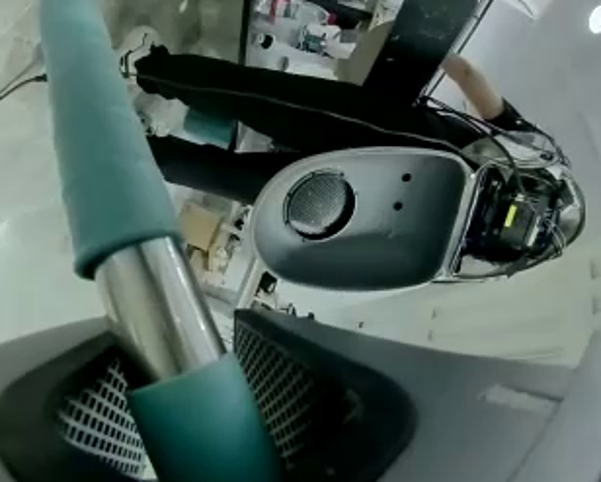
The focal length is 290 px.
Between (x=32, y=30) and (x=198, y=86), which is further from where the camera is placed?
(x=198, y=86)

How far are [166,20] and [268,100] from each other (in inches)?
24.38

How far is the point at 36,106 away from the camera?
436mm

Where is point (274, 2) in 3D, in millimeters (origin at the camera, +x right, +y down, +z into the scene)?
(-33, -700, 708)

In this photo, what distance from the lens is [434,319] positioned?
3.592 meters

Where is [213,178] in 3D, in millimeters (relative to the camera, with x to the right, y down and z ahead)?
(-263, -190, 871)

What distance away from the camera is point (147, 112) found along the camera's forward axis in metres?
0.966

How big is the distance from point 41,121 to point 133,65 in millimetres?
328

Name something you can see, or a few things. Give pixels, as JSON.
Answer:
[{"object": "handle", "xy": [90, 125]}]

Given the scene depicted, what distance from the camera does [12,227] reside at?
20.33 inches

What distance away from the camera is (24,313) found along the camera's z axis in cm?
68.8

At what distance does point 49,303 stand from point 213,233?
1.499 meters

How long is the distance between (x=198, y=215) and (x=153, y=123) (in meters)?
1.250

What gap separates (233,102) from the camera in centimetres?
71.2

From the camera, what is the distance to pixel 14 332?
26.16 inches

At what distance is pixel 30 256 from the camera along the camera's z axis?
2.066ft
